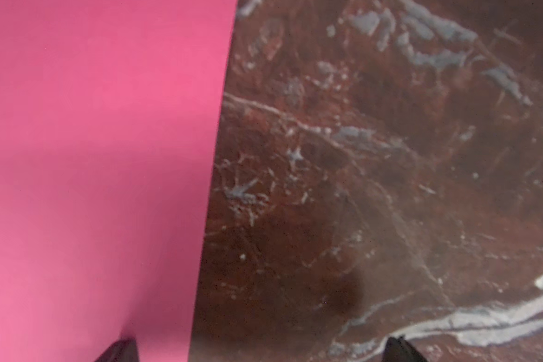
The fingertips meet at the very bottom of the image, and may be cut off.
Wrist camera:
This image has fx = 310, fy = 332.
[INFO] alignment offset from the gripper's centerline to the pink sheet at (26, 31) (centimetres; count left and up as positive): +5.2, +8.4
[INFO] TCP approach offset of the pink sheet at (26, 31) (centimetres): 1.2
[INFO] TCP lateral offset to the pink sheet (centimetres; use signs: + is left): +5.2
